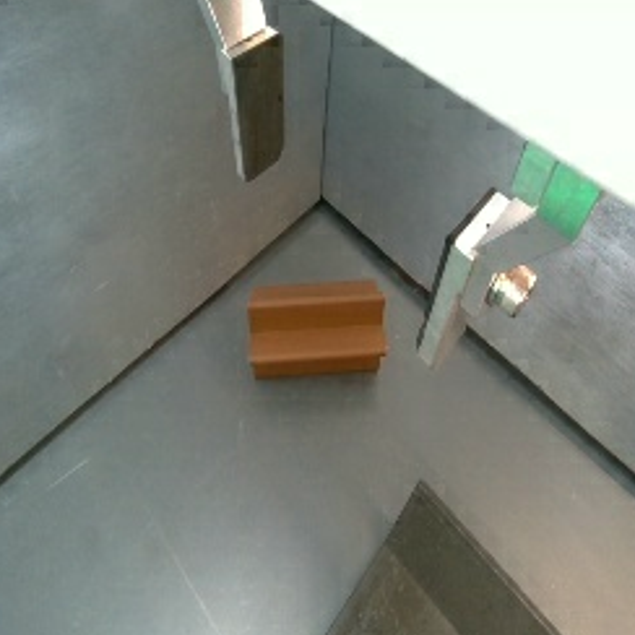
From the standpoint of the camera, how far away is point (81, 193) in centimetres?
29.7

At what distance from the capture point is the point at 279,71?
0.158 meters

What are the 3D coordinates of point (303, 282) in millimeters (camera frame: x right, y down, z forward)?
(-13, -24, 371)

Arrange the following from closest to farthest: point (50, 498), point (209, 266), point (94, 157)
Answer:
point (50, 498), point (94, 157), point (209, 266)

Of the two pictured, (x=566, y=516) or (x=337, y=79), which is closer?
(x=566, y=516)

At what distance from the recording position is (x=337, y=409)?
0.314 m

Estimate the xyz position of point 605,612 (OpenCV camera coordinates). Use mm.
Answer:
(178, 137, 252)

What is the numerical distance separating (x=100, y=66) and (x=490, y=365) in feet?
1.146

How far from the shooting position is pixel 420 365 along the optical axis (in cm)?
33.3

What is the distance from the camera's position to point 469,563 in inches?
9.25

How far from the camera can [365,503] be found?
281 mm

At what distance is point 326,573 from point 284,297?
14.3 centimetres

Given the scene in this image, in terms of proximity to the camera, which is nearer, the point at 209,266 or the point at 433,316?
the point at 433,316

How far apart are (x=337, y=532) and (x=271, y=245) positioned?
20.6 cm

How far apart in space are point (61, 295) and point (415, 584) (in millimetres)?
286

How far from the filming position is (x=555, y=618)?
25.0 cm

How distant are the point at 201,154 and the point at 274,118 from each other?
0.198 meters

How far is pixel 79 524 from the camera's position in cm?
27.1

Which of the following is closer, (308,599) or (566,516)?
(308,599)

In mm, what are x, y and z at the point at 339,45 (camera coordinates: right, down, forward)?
(22, -202, 402)

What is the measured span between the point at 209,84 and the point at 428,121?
0.190m

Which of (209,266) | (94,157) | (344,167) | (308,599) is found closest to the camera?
(308,599)

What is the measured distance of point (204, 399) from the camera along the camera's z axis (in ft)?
1.034
